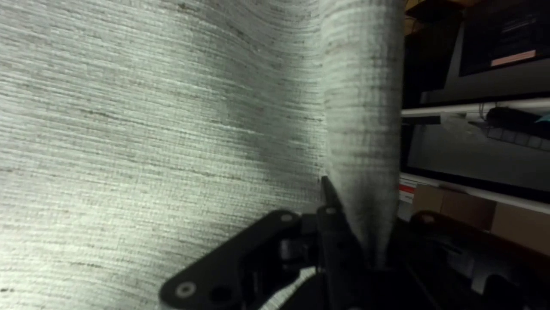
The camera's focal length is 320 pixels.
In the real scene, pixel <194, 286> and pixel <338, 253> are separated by 0.042 metres, point to point.
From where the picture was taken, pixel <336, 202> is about 0.136 metres away.
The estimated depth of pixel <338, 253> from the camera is 0.094 metres.
